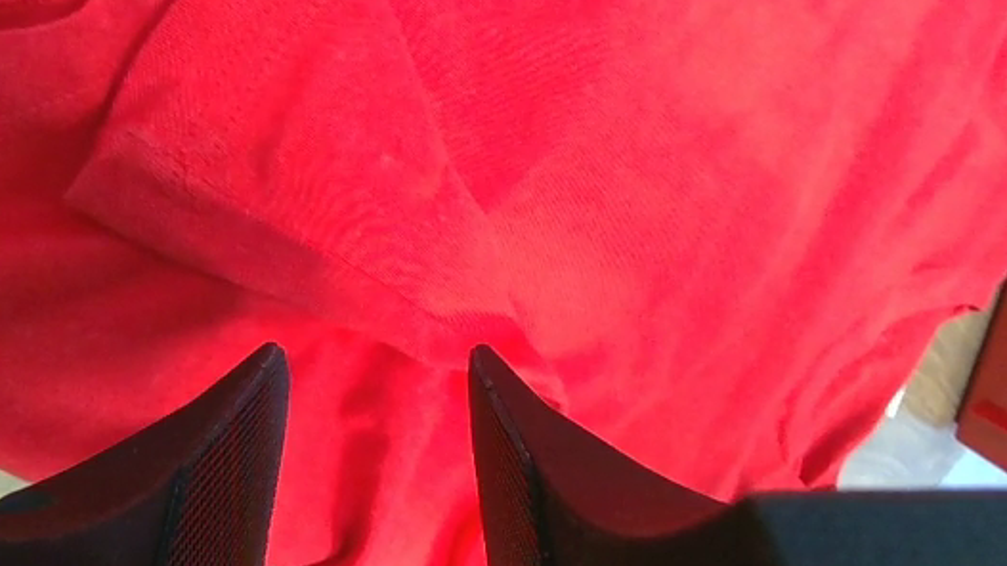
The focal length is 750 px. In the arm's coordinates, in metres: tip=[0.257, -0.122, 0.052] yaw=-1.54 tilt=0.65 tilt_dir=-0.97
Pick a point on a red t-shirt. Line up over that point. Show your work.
Red t-shirt: pixel (614, 94)
Spot straight below the gripper: (314, 305)
Error right in the image ≈ 0.098 m
Error up in the image ≈ 0.029 m
Image right, in the arm's axes = (cos(yaw), sin(yaw)) = (cos(-1.54), sin(-1.54)) = (0.031, -1.000)
Image up, in the arm's axes = (-sin(yaw), cos(yaw)) = (1.000, 0.031)
Move = error right × image right + error up × image up = 0.098 × (0.031, -1.000) + 0.029 × (1.000, 0.031) = (0.032, -0.097) m
Goal = tip + move = (0.257, -0.122) + (0.032, -0.097) = (0.289, -0.219) m
Length of the move = √(0.032² + (-0.097)²) = 0.102 m
Already lined up (within 0.02 m)? 0.102 ≥ 0.02, so no
